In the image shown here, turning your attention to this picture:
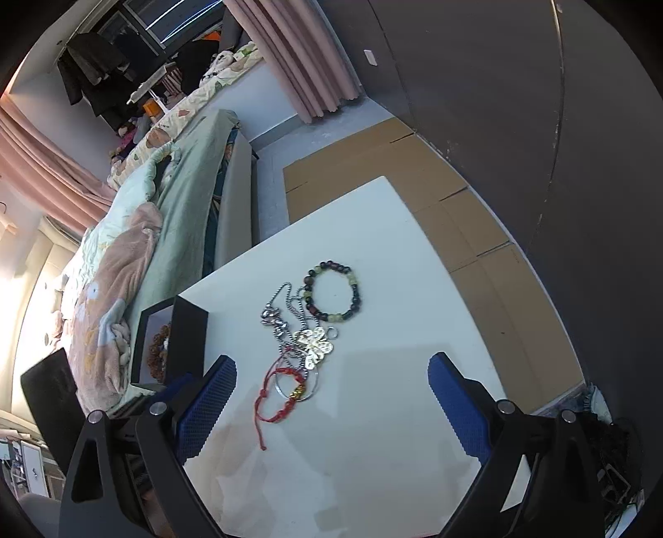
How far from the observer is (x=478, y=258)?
25.27 inches

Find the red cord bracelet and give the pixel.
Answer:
(281, 392)

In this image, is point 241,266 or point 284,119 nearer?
point 241,266

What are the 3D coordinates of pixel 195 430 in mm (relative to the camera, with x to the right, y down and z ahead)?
(-46, 50, 68)

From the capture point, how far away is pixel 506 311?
1.798ft

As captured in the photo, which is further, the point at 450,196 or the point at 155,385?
the point at 450,196

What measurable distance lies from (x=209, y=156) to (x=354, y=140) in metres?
0.72

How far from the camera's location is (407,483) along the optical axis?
145 mm

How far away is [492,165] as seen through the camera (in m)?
0.55

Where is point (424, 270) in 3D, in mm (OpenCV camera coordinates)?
(84, -11, 220)

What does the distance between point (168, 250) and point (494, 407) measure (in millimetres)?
648

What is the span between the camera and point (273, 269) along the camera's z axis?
307 millimetres

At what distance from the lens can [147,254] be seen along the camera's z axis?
527mm

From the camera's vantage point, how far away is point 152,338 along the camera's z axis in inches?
12.19

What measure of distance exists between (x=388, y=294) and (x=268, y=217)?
1.03 meters

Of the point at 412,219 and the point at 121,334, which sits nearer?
the point at 412,219

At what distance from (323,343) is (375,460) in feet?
0.39

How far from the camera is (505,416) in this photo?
5.8 cm
